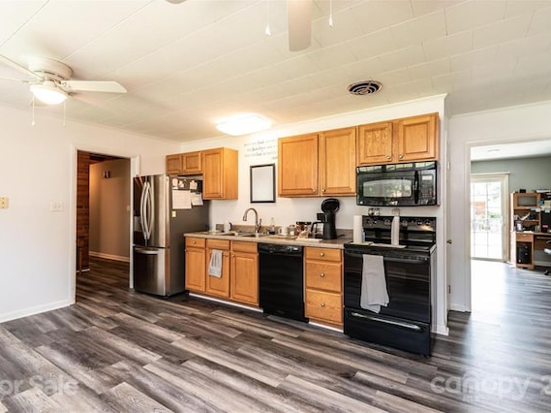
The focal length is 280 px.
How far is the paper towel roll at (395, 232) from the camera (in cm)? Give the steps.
Edges: (395, 215), (394, 245)
Real size ≈ 28.8 cm
Size in pixels = sqrt((395 - 394)^2 + (245 - 215)^2) = 30 px
Depth = focal length * real size / size in pixels = 280 * 28.8 / 30 = 268.8 cm
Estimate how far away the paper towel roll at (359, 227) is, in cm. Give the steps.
Edges: (358, 214), (358, 243)
Real size ≈ 28.8 cm
Size in pixels = 243 - 214 = 29 px
Depth = focal length * real size / size in pixels = 280 * 28.8 / 29 = 278.1 cm
